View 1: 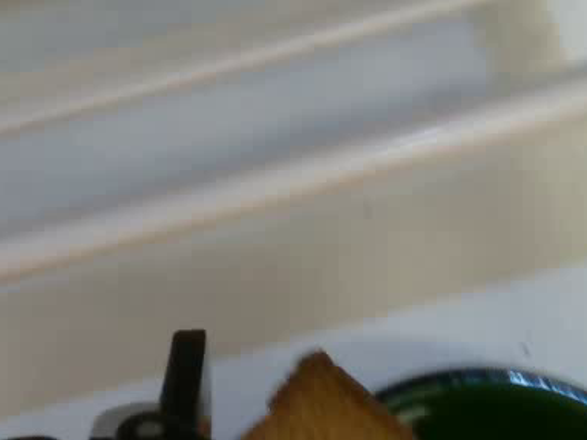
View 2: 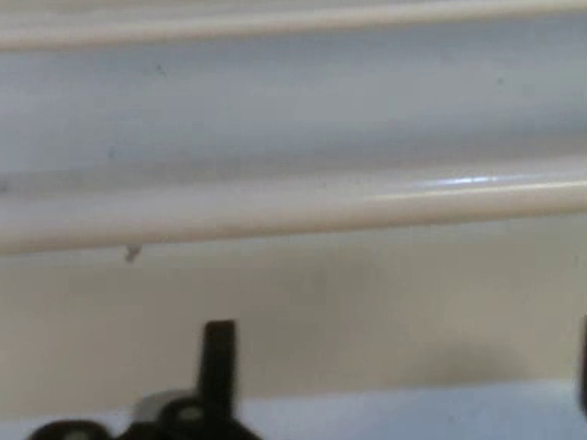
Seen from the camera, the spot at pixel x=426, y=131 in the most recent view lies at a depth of 36.2 centimetres.
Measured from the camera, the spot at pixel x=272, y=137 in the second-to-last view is 44.6 centimetres away.
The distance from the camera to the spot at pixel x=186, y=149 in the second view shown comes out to 35.6 centimetres.
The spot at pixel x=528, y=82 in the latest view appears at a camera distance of 37.4 centimetres.
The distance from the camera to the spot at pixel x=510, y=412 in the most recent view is 30.9 centimetres.
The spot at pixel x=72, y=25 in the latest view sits 19.1 centimetres from the camera.
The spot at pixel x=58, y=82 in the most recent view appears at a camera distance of 37.2 centimetres.
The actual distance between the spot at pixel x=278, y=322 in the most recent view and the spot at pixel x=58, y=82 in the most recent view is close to 13.8 centimetres.
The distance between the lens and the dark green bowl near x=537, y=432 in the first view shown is 36.5 centimetres.
